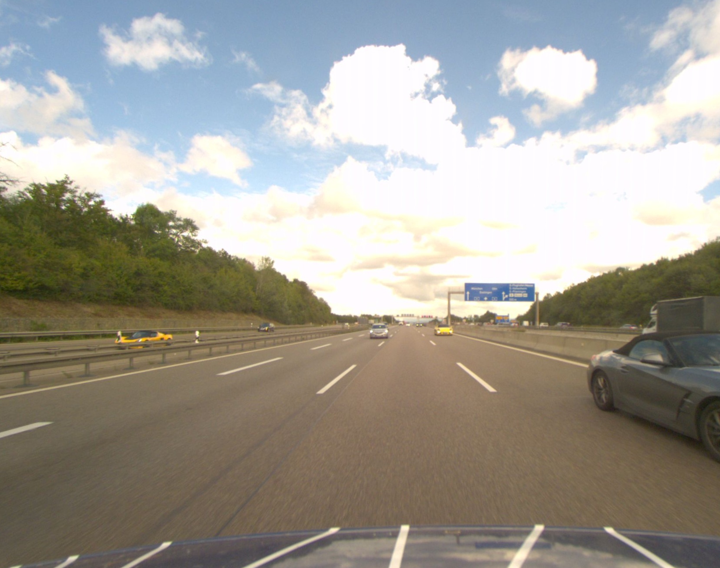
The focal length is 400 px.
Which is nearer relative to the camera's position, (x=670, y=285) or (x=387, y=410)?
(x=387, y=410)

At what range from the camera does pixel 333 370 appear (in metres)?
14.1

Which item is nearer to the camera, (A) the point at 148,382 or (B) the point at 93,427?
(B) the point at 93,427

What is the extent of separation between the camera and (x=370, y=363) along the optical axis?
15602mm

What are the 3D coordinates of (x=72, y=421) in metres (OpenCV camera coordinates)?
(-5.06, 2.51, 7.50)

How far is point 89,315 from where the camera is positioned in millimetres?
38489

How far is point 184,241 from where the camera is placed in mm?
64452

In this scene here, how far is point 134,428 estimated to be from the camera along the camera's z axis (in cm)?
675

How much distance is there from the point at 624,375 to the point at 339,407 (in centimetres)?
507

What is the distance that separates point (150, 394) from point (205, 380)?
218 centimetres

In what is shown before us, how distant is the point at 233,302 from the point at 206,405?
6521 centimetres

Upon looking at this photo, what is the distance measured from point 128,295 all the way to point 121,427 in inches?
1695

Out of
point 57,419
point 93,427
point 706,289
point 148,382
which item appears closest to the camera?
point 93,427

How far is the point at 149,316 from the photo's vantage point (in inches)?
1823

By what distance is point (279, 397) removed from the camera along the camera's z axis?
29.5 feet

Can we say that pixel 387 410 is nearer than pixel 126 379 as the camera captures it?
Yes

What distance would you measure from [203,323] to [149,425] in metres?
52.6

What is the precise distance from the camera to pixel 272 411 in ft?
25.2

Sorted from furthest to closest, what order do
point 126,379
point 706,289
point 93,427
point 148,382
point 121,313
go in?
point 706,289, point 121,313, point 126,379, point 148,382, point 93,427

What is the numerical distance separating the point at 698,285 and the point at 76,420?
8426 centimetres

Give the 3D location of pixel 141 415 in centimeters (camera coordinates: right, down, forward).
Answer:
(-411, 255, 788)

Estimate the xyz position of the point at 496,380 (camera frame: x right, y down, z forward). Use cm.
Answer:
(392, 277, 1070)

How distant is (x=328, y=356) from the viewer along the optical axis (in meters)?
19.2
